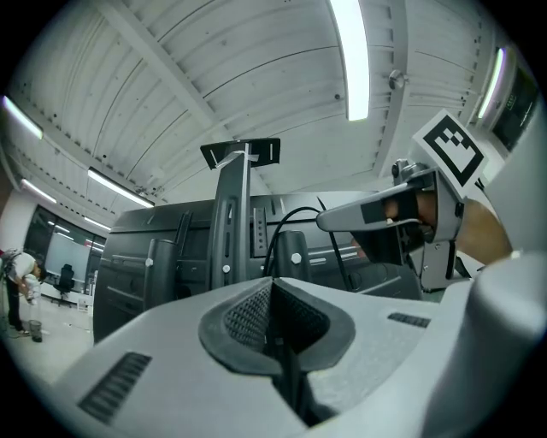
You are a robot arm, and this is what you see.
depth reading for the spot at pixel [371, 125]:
123.2cm
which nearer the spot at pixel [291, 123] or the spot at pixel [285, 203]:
The spot at pixel [285, 203]
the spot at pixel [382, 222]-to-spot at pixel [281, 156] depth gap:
160.5cm
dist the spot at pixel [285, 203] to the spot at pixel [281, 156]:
153.6cm
